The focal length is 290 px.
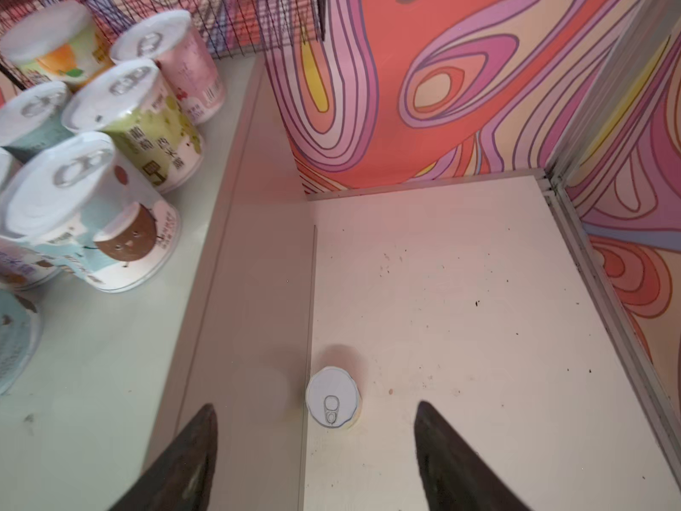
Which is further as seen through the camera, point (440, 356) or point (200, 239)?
point (440, 356)

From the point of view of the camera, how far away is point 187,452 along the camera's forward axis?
69mm

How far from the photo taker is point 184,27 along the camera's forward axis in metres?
0.221

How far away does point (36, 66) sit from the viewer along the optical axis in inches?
8.09

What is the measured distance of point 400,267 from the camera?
55.7cm

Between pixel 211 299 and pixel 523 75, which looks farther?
pixel 523 75

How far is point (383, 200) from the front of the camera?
641mm

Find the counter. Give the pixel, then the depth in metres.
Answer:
(96,390), 0.148 metres

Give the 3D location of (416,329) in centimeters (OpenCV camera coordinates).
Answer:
(12.4, 11.6, 49.7)

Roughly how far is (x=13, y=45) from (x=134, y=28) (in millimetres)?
92

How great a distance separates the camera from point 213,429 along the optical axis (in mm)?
84

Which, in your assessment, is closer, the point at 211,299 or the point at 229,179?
the point at 211,299

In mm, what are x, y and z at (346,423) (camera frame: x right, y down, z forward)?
(6, 210, 386)

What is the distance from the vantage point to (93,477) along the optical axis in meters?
0.127

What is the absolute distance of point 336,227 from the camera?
621mm

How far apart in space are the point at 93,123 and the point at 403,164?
563mm

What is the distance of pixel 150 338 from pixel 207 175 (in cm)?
12.4

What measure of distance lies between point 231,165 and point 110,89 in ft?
0.312
